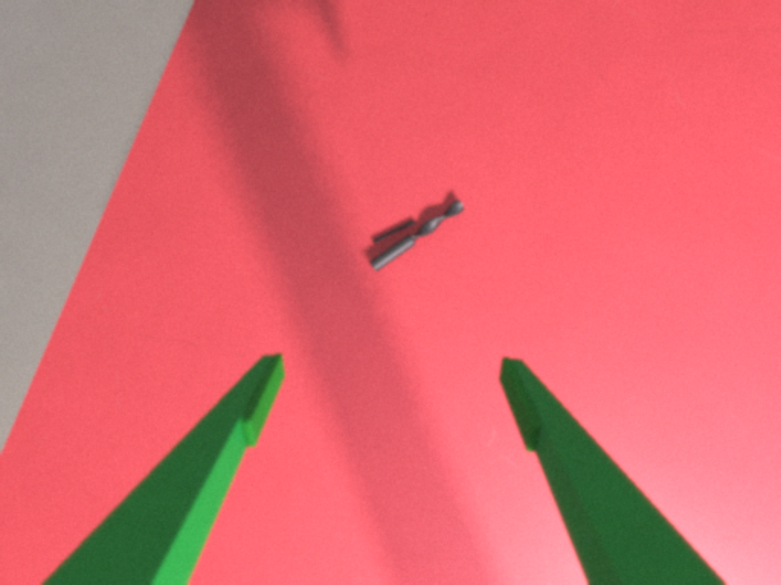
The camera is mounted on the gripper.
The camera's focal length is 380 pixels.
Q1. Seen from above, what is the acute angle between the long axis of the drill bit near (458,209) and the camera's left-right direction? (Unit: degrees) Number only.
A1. 34

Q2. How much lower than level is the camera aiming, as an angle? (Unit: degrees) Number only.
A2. 76

